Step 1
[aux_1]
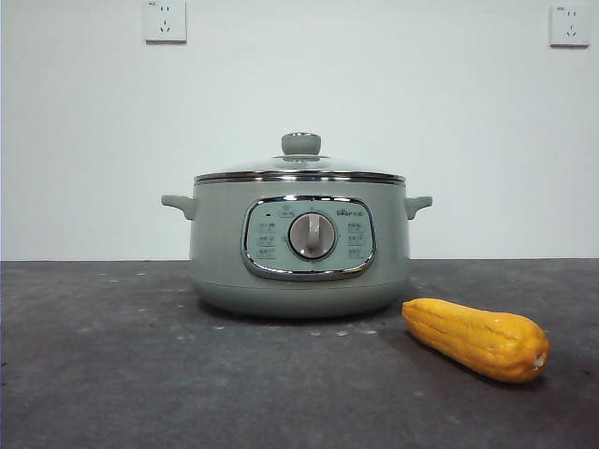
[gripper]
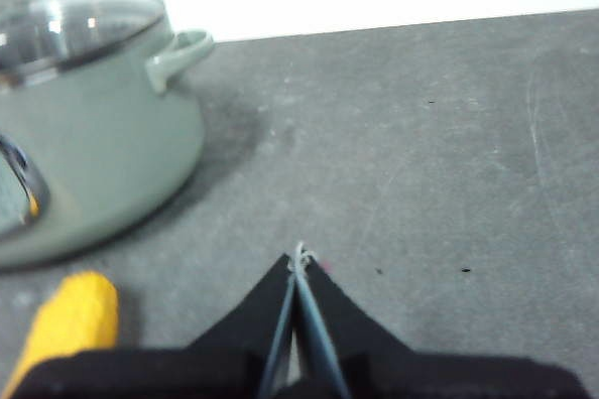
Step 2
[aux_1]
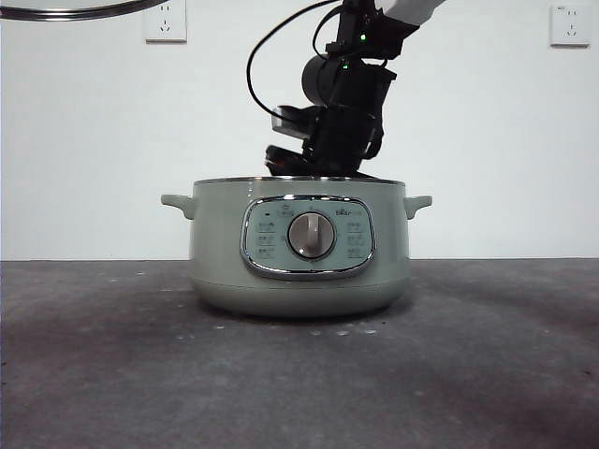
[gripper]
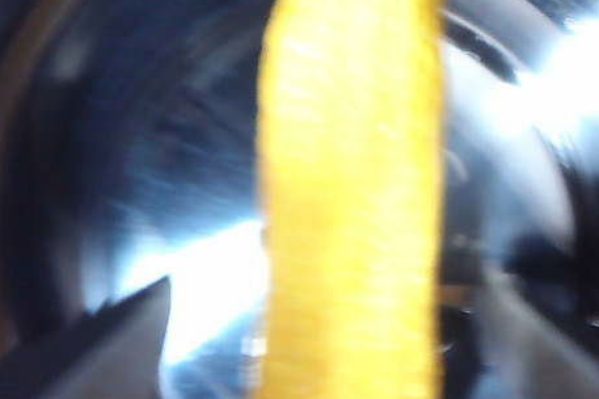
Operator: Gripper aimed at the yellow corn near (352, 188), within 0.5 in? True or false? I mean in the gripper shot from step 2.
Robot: false
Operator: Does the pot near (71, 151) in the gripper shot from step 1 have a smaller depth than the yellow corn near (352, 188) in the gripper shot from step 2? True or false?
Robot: false
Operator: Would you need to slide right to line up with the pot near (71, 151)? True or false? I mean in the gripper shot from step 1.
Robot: false
